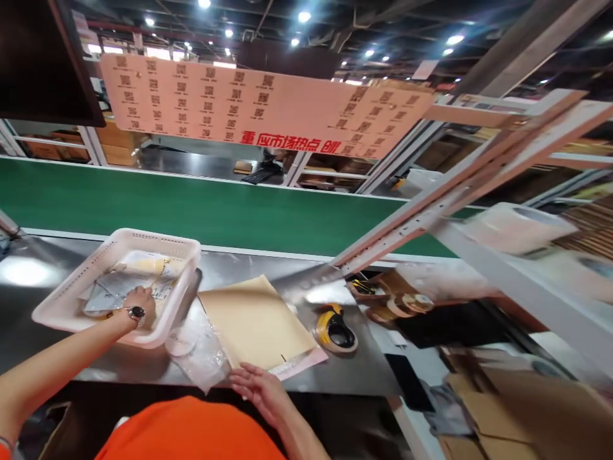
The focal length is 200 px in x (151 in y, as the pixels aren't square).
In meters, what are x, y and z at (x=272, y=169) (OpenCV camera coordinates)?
(-0.295, -0.733, 1.887)

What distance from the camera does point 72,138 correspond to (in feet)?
3.374

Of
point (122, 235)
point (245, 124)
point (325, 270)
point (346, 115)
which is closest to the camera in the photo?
point (245, 124)

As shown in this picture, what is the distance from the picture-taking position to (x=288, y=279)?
0.940 meters

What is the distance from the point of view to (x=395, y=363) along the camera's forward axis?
0.899m

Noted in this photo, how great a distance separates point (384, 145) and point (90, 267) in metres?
0.894

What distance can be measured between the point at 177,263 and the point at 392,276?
92.7 cm

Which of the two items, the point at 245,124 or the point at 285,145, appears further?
the point at 285,145

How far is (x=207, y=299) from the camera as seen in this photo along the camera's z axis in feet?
2.074

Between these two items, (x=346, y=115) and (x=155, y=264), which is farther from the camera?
(x=155, y=264)

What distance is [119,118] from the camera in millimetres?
296

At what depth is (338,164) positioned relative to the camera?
1.963 m

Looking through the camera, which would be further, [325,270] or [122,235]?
[325,270]

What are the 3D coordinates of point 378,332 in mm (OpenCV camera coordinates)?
(249, 518, 955)

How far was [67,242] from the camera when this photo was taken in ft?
2.301

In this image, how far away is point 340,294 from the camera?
97.4 centimetres

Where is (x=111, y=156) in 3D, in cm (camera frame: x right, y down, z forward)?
(-140.0, -75.2, 109.3)

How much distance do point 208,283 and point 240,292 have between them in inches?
5.37

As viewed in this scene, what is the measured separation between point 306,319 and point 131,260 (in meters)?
0.709

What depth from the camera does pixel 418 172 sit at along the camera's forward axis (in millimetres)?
2770

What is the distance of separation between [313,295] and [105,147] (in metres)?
1.809

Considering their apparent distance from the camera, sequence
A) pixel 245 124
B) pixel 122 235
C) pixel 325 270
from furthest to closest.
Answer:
pixel 325 270
pixel 122 235
pixel 245 124

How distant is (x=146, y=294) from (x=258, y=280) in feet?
1.339
